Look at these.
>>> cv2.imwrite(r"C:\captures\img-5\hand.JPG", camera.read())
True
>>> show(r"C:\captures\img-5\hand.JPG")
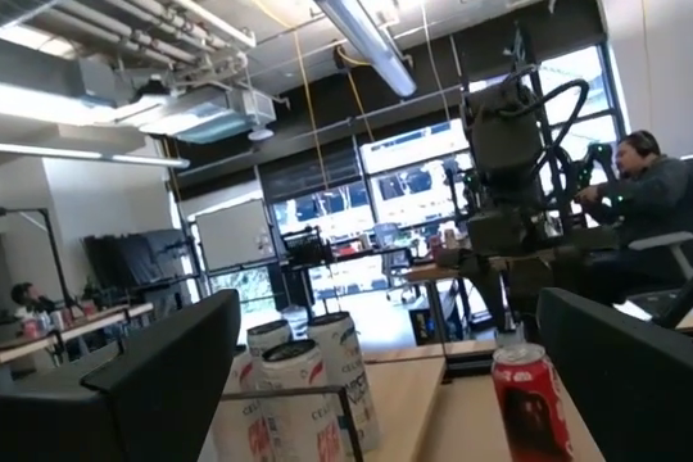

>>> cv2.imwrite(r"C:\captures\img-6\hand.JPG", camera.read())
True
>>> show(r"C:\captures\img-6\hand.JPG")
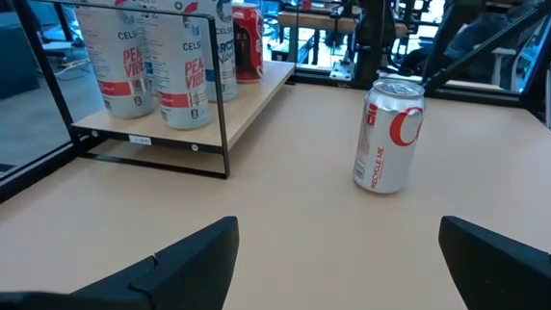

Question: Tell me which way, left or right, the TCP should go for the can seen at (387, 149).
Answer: Right

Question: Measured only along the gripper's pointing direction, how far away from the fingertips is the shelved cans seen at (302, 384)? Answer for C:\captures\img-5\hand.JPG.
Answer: 208 mm

